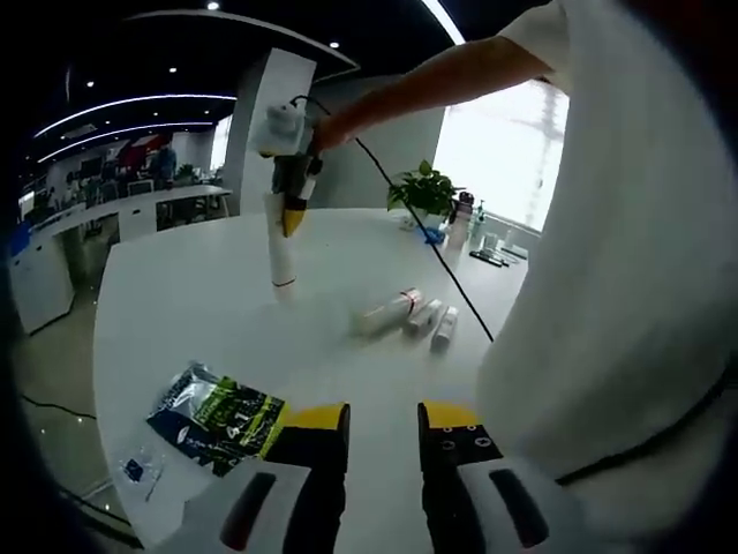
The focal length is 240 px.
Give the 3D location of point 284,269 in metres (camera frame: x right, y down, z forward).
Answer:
(-0.158, -0.038, 0.380)

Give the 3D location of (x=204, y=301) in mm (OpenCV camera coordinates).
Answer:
(-322, 17, 363)

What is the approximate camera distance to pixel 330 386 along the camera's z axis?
0.913 ft

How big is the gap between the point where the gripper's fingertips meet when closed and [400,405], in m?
0.172

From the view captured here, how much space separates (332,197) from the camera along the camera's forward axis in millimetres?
3161

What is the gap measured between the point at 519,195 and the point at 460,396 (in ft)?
7.971

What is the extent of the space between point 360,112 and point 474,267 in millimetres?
712

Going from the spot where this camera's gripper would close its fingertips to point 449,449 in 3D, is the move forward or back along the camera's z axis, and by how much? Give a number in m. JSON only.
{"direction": "back", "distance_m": 0.056}

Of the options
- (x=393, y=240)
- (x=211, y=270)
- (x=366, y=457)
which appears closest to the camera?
(x=366, y=457)

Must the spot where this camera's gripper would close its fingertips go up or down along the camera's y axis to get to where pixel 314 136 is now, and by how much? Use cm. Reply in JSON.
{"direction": "up", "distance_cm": 26.5}

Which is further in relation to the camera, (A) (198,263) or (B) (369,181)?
(B) (369,181)

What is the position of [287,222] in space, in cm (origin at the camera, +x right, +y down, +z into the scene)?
(-14.0, -10.6, 33.9)

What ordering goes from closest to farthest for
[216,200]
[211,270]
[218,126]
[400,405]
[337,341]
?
[400,405], [337,341], [211,270], [216,200], [218,126]

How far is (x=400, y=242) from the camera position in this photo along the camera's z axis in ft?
3.105

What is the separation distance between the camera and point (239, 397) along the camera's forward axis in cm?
22.6

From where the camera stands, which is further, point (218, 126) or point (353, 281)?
point (218, 126)

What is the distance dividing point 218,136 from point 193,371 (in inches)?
250.86

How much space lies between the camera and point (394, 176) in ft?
8.660

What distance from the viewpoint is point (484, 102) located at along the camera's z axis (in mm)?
1851

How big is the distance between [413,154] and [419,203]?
174.8cm

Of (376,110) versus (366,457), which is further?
(376,110)

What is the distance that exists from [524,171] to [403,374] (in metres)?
2.520

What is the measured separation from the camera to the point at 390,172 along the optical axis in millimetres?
2654

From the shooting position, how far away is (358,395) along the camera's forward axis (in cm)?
27.5

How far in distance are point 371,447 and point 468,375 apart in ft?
0.626

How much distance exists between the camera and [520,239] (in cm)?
206.3

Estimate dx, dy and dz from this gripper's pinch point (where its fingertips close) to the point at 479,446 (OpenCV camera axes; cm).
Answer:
(3.7, 0.3, -5.7)
